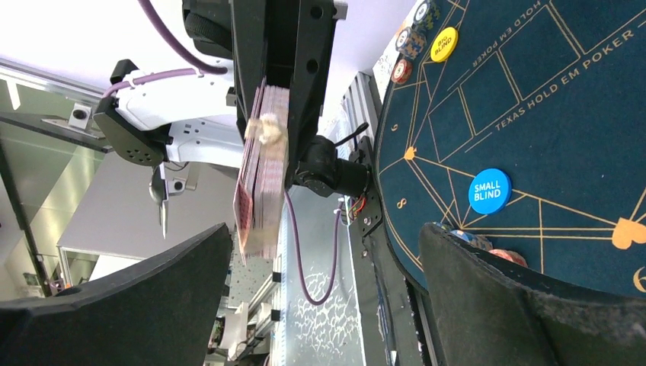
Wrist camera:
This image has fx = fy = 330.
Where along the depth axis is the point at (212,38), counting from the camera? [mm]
302

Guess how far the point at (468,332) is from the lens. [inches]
3.7

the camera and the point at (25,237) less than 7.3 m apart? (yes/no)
yes

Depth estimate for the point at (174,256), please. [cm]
10.0

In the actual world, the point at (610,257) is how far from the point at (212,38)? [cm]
37.4

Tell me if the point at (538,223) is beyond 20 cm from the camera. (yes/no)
yes

